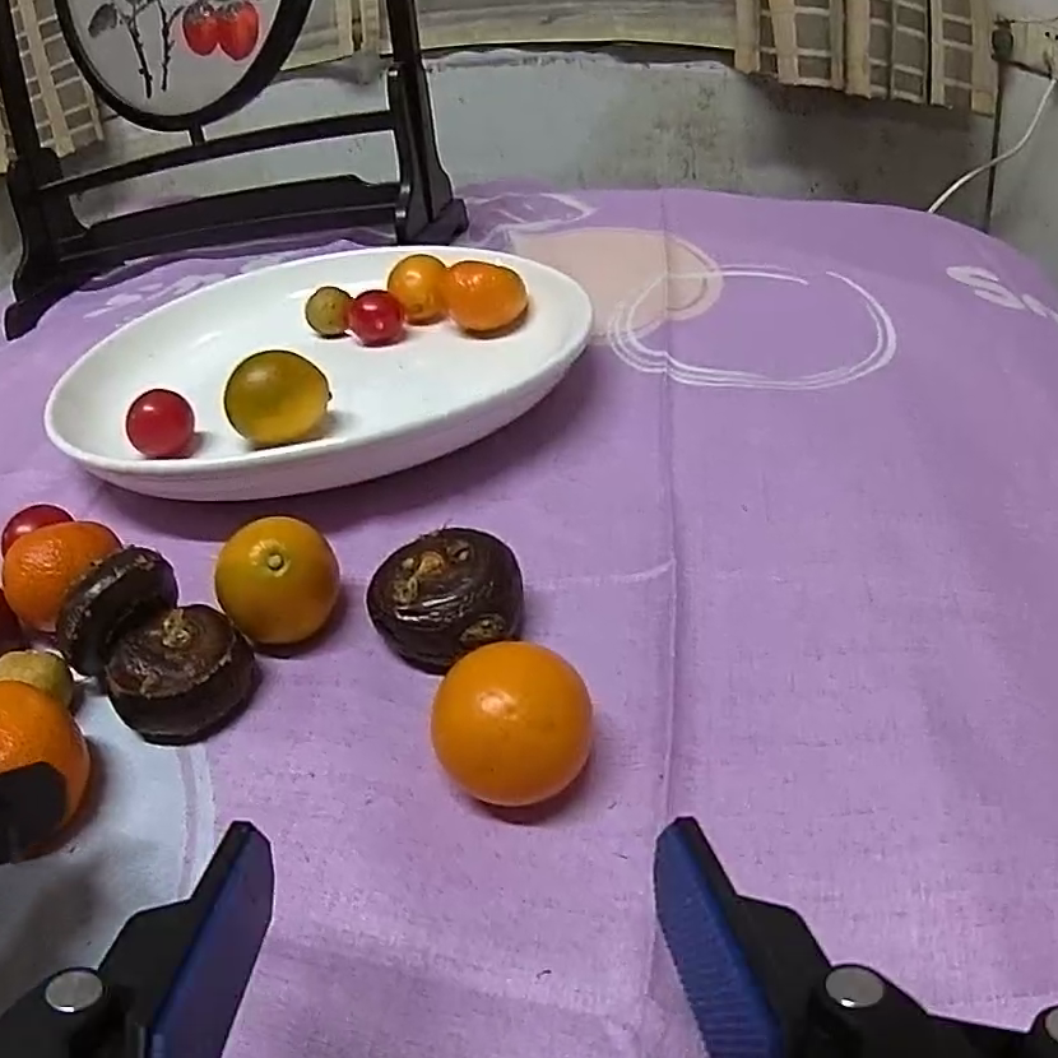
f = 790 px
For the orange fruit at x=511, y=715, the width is 3.6cm.
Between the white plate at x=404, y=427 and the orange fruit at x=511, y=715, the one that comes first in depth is the orange fruit.
